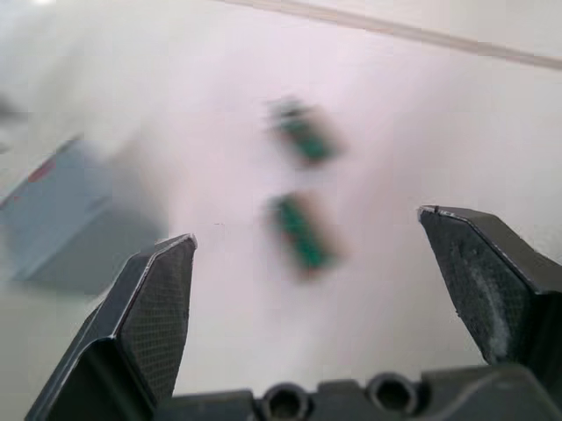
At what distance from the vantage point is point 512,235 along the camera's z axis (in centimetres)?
7.1

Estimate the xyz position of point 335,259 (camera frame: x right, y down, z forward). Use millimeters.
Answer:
(28, 26, 181)

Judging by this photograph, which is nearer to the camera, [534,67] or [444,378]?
[444,378]

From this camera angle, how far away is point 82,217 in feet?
0.611

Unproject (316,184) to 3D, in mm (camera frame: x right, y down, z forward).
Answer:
(20, -15, 204)

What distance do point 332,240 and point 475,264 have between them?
0.112m

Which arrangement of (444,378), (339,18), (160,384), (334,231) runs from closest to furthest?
(444,378) < (160,384) < (334,231) < (339,18)

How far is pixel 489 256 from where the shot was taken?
0.069 m

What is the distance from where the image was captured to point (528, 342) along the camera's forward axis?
0.062 meters

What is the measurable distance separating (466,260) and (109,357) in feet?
0.253

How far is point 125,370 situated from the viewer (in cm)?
6.2

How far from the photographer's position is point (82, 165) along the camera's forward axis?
188 millimetres

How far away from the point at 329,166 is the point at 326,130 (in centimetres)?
2.7

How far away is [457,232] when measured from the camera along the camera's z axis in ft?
0.269

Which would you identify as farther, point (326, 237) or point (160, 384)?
point (326, 237)

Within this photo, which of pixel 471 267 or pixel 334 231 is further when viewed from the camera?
pixel 334 231

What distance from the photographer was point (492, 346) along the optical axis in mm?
70

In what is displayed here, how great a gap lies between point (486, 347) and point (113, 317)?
0.076m

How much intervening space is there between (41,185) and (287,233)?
14.5cm

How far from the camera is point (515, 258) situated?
0.065 metres

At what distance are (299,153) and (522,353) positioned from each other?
0.555 feet

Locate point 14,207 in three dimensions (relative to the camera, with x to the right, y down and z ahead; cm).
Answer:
(-15.5, -0.1, 19.3)

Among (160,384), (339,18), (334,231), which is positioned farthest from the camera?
(339,18)
